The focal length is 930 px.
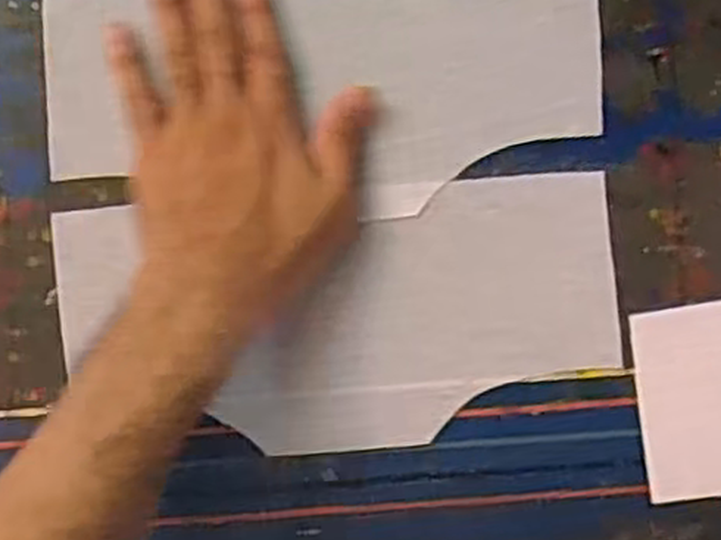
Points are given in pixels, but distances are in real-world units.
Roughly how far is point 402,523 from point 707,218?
0.23 m

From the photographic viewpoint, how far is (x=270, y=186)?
44.5 centimetres

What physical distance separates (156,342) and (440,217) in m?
0.17

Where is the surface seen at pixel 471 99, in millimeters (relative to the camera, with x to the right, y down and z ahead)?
(57, -88, 480)

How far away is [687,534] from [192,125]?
0.34m

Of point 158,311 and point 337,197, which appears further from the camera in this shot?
point 337,197

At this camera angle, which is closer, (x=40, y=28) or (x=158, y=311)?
(x=158, y=311)

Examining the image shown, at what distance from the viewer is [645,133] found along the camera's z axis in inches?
19.13

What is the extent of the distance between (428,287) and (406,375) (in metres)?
0.05

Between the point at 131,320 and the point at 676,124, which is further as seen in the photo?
the point at 676,124

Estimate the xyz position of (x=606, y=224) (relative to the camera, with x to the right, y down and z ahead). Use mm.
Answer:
(127, -24, 487)

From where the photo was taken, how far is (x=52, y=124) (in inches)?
18.64

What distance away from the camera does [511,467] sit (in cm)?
50.0

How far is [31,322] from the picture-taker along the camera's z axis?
475 mm

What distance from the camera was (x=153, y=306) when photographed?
0.41 meters

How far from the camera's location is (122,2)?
466 millimetres

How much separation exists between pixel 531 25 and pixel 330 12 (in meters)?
0.10

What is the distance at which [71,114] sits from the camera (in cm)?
47.2

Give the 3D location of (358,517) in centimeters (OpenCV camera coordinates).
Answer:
(-0.1, 13.2, 49.9)

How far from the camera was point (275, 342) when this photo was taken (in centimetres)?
48.0

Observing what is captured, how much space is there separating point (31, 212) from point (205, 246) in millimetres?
114
